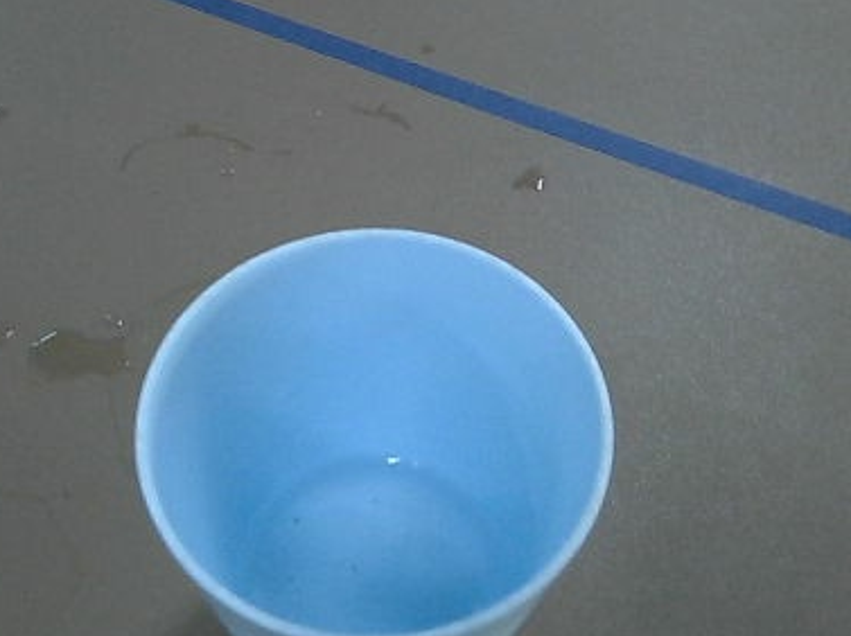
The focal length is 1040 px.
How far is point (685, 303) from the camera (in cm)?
28.5
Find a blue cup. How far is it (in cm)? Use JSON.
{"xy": [375, 420], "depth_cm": 23.0}
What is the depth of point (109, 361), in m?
0.273
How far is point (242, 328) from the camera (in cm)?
19.6
